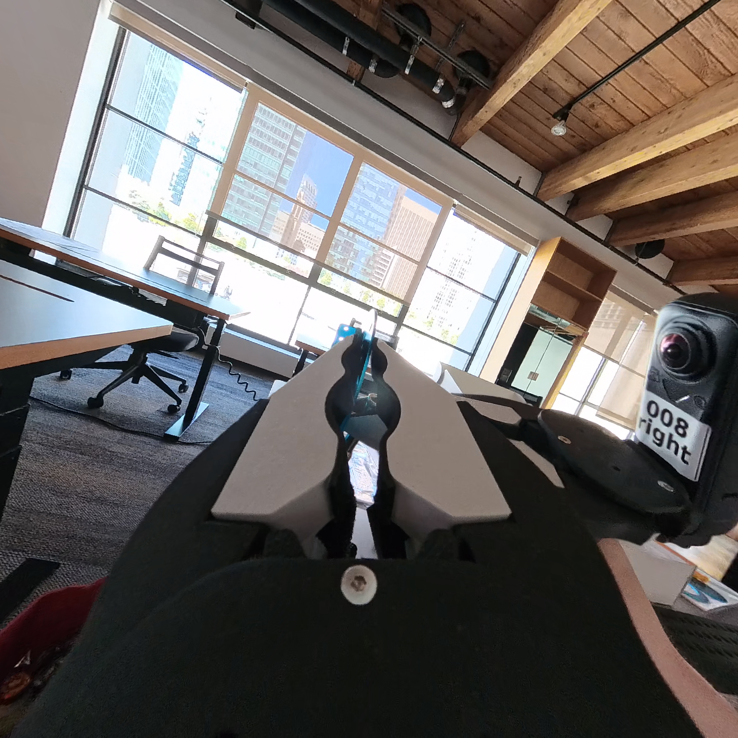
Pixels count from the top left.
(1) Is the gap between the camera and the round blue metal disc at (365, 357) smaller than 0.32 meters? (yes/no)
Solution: yes
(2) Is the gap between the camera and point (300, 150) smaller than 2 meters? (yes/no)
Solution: no
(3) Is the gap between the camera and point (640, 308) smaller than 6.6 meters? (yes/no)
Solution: yes
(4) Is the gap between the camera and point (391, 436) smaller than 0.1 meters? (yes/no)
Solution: yes
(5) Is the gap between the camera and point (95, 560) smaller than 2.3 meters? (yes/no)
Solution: yes
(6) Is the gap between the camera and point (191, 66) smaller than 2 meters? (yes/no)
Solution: no
